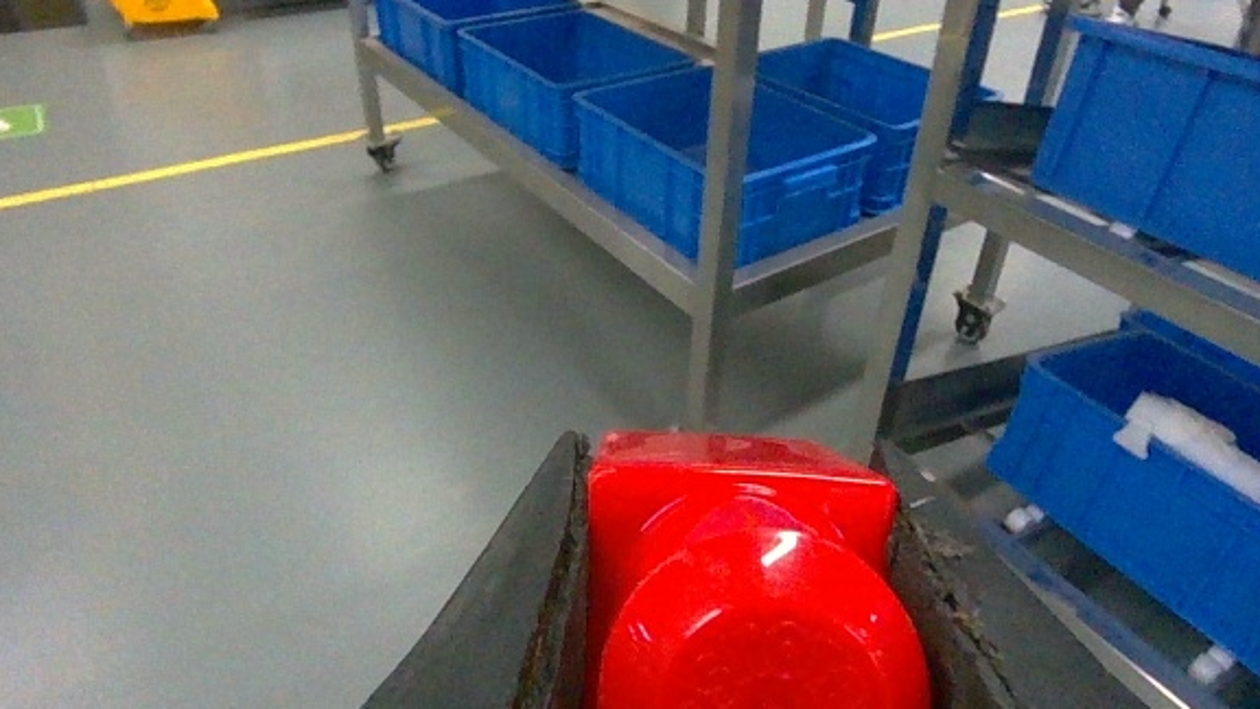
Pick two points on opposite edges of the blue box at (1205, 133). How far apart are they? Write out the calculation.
Actual size ~ 17.8 cm
Edges: (1175, 244), (1228, 52)
Apparent size = sqrt((1228 - 1175)**2 + (244 - 52)**2) = 199 px
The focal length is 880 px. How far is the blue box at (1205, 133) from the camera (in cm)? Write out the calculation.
Depth = focal length * actual size / apparent size = 880 * 17.8 / 199 = 78.7 cm
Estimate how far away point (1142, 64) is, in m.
0.831
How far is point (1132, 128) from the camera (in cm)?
84.7
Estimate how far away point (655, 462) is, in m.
0.089
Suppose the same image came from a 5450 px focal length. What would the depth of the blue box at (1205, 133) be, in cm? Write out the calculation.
Depth = focal length * actual size / apparent size = 5450 * 17.8 / 199 = 487.5 cm
